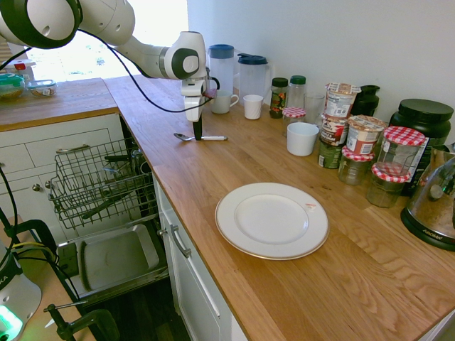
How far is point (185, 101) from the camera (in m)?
0.841
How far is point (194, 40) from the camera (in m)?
0.798
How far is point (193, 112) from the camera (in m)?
0.850
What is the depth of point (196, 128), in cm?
93.8
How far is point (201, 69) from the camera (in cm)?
85.2
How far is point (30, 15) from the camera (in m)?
0.395
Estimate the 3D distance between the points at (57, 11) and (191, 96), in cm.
45.6
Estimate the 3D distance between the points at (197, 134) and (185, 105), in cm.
13.6
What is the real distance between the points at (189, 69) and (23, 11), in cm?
43.8
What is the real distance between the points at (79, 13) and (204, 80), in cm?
43.4
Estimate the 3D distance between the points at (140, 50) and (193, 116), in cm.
23.6
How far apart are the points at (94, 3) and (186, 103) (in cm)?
36.8
